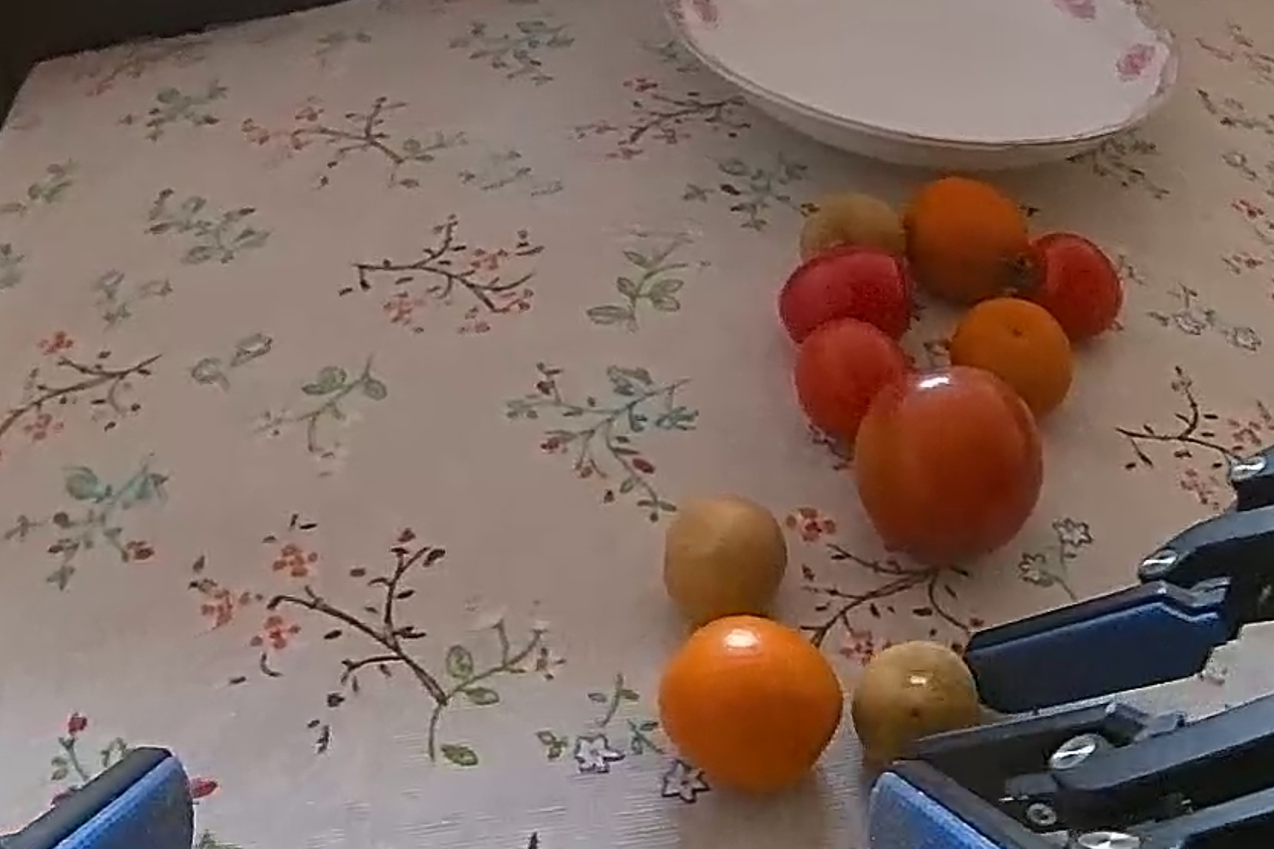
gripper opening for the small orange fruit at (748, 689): 0.033m.
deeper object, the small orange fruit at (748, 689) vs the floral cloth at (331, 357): The floral cloth.
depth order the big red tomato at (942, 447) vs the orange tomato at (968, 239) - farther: The orange tomato.
